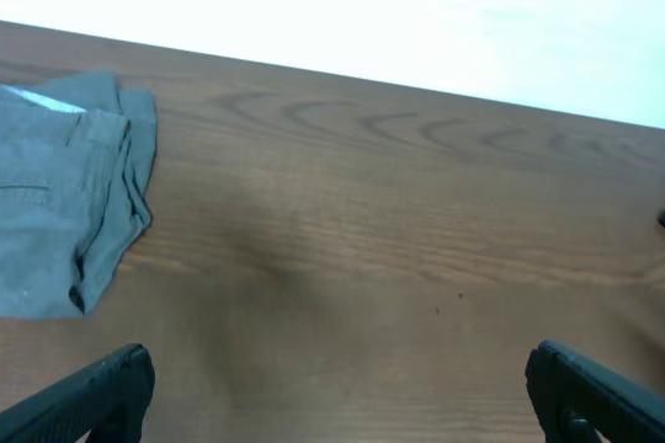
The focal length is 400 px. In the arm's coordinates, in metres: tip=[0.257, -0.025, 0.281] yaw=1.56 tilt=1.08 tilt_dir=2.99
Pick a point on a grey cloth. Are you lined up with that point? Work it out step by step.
Grey cloth: pixel (47, 167)
Going straight down, the gripper lands: below the image
Gap right in the image ~ -0.232 m
Gap up in the image ~ 0.243 m
Image right, in the arm's axes = (cos(yaw), sin(yaw)) = (cos(1.56), sin(1.56)) = (0.011, 1.000)
Image up, in the arm's axes = (-sin(yaw), cos(yaw)) = (-1.000, 0.011)
Move = gap right * image right + gap up * image up = -0.232 * (0.011, 1.000) + 0.243 * (-1.000, 0.011) = (-0.246, -0.229) m
Goal = tip + move = (0.257, -0.025) + (-0.246, -0.229) = (0.011, -0.254) m
Length of the move = sqrt((-0.246)**2 + (-0.229)**2) = 0.336 m
Lined up (within 0.02 m)? 0.336 >= 0.02, so no
